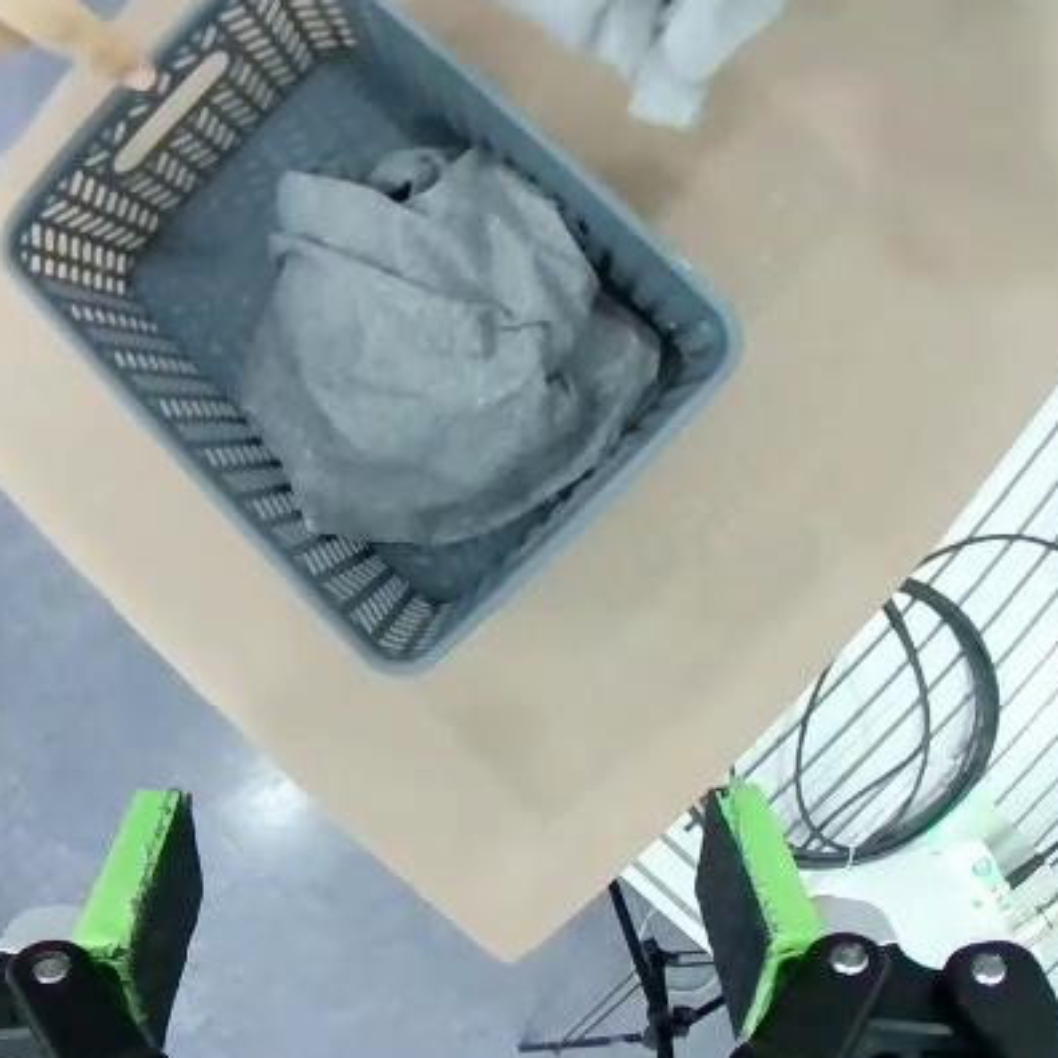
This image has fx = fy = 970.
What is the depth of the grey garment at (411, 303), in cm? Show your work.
Real size ≈ 19.4 cm
Edge pixels: (344, 180), (524, 510)
Size in the image = √((524 − 344)² + (510 − 180)²) = 376 px
Distance = focal length × real size / size in the image = 970 × 19.4 / 376 = 50.0 cm
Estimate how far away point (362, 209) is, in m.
0.462
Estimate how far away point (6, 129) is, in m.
1.517
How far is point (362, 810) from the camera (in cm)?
56.1
